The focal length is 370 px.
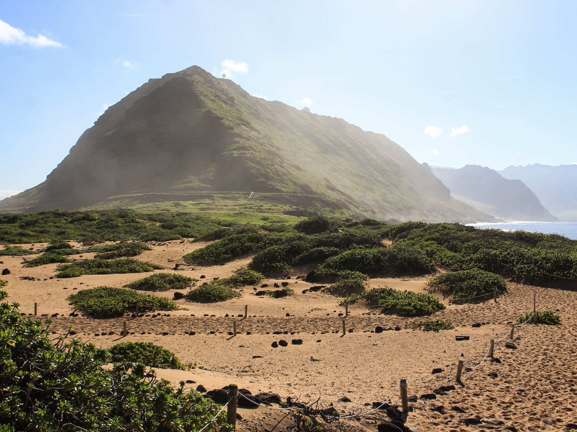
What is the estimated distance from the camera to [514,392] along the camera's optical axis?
691 cm

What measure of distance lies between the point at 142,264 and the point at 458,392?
1914 cm

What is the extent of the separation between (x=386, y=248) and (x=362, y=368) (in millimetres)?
13342

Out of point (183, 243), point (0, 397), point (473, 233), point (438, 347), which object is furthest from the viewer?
point (183, 243)

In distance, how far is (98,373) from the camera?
3.74 m

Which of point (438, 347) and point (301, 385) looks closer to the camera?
point (301, 385)

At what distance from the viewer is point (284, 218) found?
57654 millimetres

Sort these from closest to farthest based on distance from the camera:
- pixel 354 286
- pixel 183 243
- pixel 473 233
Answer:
pixel 354 286
pixel 473 233
pixel 183 243

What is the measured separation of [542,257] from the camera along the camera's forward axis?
1665 centimetres

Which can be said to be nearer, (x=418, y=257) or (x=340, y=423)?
(x=340, y=423)

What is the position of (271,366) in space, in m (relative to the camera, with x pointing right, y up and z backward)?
(-0.39, -3.50, -8.44)

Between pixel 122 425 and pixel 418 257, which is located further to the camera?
pixel 418 257

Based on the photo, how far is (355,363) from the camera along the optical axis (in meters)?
8.72

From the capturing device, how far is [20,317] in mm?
3765

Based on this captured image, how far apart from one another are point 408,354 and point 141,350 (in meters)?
6.34

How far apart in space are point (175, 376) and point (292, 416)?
9.10 ft

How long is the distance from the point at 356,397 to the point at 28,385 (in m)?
5.09

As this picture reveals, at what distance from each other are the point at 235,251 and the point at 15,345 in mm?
20498

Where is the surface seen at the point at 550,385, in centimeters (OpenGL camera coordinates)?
(510, -333, -723)

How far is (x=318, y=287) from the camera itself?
17.2 metres

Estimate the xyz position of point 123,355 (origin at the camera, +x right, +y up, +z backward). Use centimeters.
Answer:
(-325, -277, -714)

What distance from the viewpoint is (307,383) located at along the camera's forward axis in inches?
287

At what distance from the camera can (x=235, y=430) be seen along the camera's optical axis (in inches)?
177
